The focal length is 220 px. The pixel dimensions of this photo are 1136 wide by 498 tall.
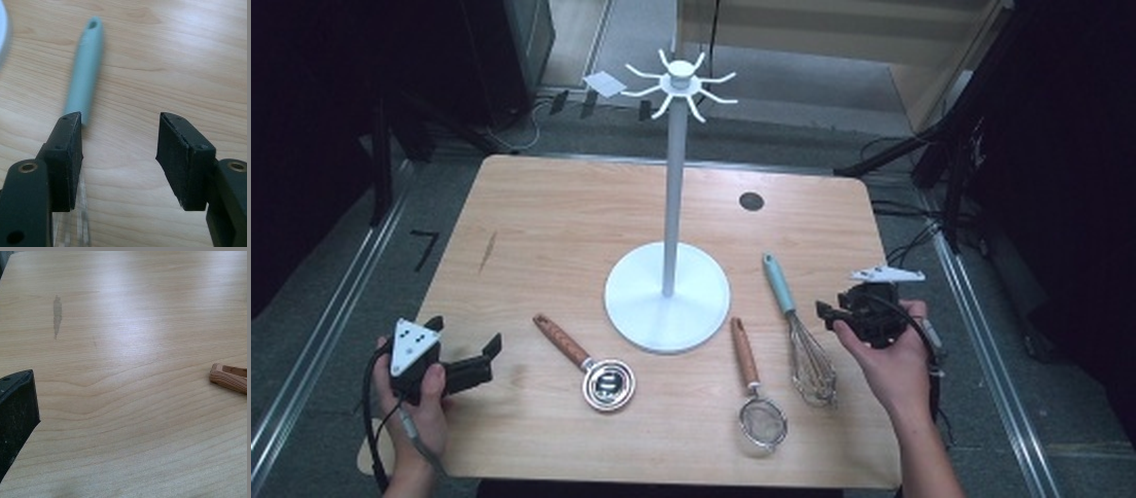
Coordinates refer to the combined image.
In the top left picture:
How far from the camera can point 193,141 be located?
0.078 metres

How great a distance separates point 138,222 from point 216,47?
0.192 meters

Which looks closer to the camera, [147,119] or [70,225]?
[70,225]

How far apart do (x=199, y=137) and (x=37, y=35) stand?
0.218 metres

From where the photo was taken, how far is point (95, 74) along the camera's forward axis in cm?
19.9

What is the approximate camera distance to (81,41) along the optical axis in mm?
206

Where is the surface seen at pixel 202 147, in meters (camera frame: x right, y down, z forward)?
(0.025, 0.008, 0.074)

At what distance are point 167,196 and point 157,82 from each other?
0.105 m

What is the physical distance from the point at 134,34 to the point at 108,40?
0.029 metres

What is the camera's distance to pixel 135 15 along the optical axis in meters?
0.254

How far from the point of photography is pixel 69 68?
0.219 metres

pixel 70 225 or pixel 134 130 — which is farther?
pixel 134 130

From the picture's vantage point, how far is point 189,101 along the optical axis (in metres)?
0.214

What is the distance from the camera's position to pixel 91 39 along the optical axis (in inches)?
8.14

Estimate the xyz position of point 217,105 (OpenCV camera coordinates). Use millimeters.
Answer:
(87, -17, 215)

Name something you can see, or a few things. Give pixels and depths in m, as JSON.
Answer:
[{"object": "teal handle", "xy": [87, 72], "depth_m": 0.192}]

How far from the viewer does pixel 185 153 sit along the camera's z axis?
77mm

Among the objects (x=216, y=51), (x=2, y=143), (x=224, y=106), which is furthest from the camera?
(x=216, y=51)
